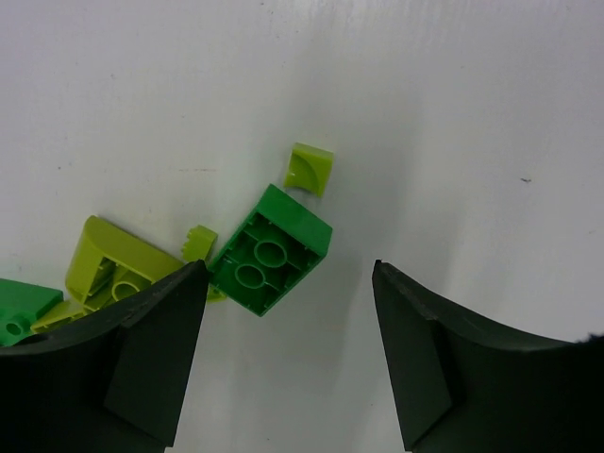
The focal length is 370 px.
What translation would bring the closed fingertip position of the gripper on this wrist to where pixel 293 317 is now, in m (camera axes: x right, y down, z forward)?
(0.001, 0.026, 0.033)

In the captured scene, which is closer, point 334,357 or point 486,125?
point 486,125

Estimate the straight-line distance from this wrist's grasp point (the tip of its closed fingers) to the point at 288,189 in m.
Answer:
0.04

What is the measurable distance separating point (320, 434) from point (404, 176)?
0.526 feet

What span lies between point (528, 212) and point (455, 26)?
0.259 feet

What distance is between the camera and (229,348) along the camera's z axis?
193 millimetres

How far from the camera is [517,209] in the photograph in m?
0.15

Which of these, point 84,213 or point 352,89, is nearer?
point 352,89

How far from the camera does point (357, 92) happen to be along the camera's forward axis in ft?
0.45

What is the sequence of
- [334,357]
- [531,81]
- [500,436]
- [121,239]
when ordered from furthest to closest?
[334,357] → [121,239] → [531,81] → [500,436]

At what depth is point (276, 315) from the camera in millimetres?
182

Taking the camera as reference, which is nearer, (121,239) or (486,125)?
(486,125)

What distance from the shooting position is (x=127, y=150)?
15.4 cm

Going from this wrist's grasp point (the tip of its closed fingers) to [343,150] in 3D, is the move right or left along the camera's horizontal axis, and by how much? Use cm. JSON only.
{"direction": "right", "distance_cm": 2.2}

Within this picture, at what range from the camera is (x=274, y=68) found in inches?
5.37

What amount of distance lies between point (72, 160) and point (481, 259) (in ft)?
0.60

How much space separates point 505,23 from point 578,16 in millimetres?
23

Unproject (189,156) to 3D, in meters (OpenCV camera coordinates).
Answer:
(-0.048, -0.029, 0.153)

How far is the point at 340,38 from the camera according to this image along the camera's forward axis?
0.429ft

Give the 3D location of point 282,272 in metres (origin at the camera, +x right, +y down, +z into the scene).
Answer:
(-0.009, 0.019, 0.152)

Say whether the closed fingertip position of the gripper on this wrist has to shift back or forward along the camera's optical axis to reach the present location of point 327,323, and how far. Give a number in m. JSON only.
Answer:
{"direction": "forward", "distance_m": 0.033}

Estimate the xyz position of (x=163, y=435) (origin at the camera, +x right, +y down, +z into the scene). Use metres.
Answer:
(-0.041, 0.060, 0.106)

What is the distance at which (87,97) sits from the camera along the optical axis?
146mm

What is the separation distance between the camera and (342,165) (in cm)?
14.9

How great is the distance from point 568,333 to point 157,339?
0.596 ft

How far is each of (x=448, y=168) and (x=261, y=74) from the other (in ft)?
0.27

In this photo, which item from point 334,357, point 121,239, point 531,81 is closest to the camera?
point 531,81
